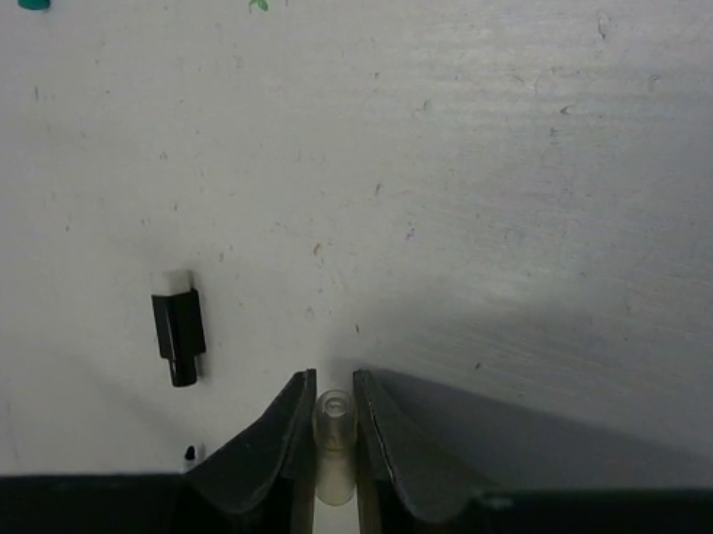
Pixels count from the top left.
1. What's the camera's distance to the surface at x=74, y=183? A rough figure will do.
Around 10 inches.
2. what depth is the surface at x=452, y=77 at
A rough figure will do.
Depth: 5 inches.
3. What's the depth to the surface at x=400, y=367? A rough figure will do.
Looks like 6 inches.
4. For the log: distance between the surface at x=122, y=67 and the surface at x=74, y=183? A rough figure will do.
I'd say 3 inches.
